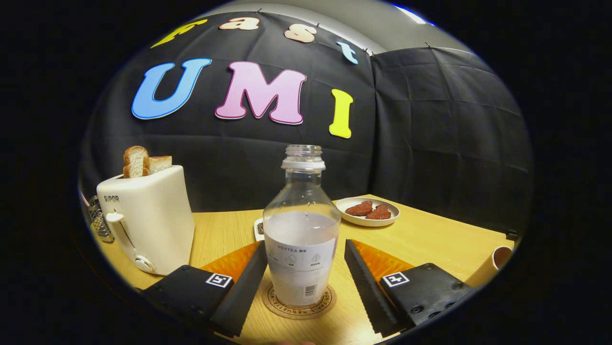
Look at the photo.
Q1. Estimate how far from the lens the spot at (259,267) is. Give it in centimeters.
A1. About 10.5 centimeters

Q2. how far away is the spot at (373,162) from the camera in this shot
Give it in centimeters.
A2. About 102.3 centimeters

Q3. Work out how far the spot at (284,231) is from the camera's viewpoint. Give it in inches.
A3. About 3.9 inches

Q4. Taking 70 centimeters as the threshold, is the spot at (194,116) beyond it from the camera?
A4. No

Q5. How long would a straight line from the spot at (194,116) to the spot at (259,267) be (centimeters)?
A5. About 50.1 centimeters

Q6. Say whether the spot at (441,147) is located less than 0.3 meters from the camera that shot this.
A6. No

